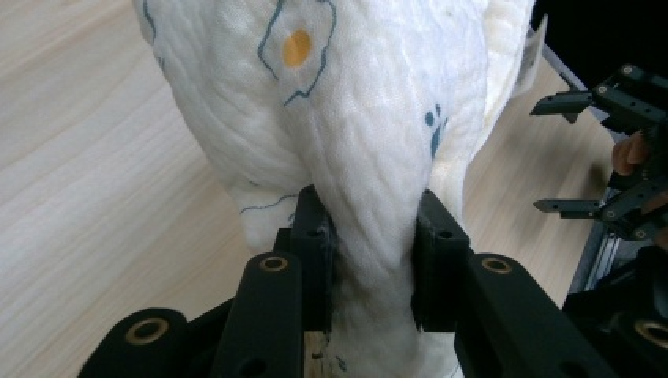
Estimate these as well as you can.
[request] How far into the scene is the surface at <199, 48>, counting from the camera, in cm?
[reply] around 8.8 cm
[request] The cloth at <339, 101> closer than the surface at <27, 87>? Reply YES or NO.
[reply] YES
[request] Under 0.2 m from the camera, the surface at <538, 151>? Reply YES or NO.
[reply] NO
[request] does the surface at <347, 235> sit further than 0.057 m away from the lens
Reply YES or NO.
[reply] YES
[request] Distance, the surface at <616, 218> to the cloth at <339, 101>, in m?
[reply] around 0.275 m
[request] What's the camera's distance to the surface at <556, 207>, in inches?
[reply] around 10.4 in
